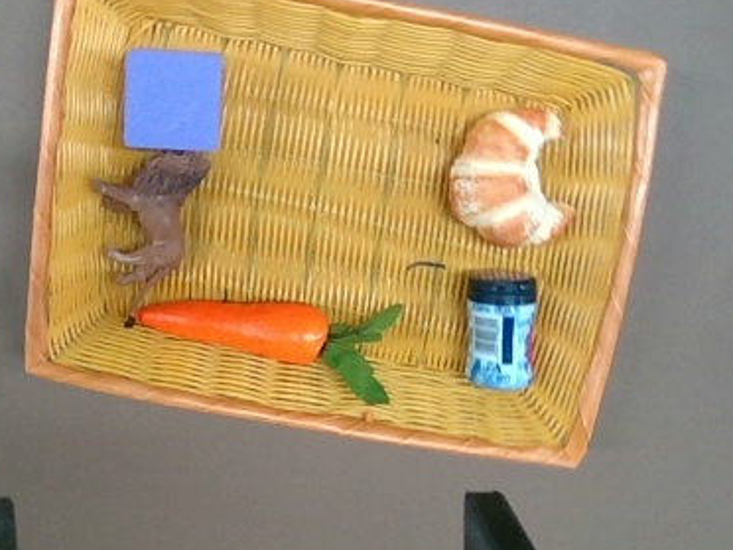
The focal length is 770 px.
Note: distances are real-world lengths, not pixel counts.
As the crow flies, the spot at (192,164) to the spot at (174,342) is 13.1 cm.
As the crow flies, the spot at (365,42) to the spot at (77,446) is 36.6 cm.
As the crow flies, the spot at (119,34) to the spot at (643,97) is 35.1 cm.
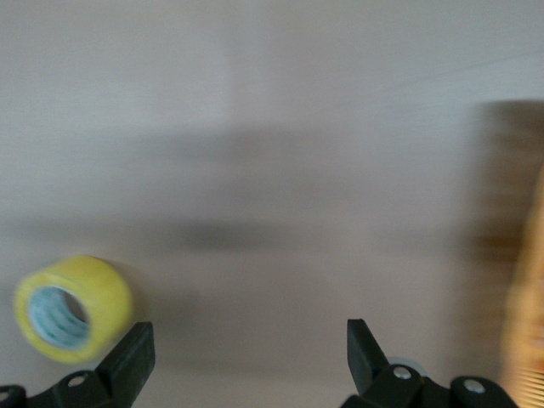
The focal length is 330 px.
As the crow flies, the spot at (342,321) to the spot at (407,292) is 7.2 cm.
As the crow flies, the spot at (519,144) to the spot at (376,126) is 11.8 cm.
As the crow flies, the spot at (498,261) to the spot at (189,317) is 31.8 cm.
